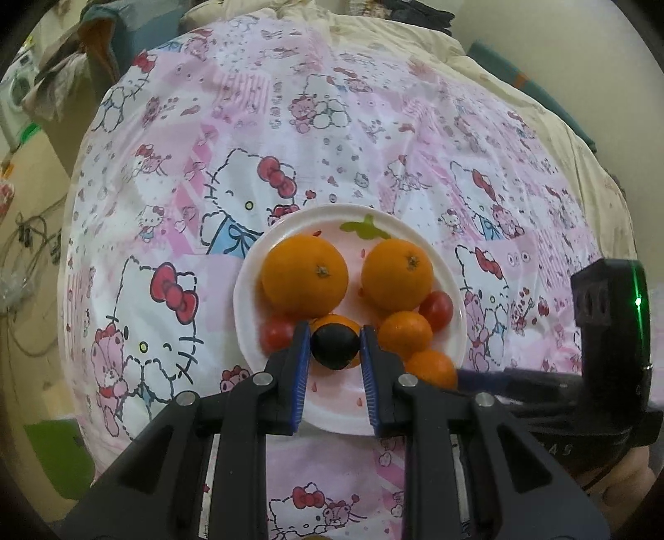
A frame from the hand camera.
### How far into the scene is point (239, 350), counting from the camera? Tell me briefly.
17 centimeters, roughly.

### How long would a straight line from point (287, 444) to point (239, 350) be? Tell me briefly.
Somewhere around 8 centimeters.

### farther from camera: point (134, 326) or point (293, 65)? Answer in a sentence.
It's point (293, 65).

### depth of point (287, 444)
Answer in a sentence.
Its depth is about 15 centimeters.

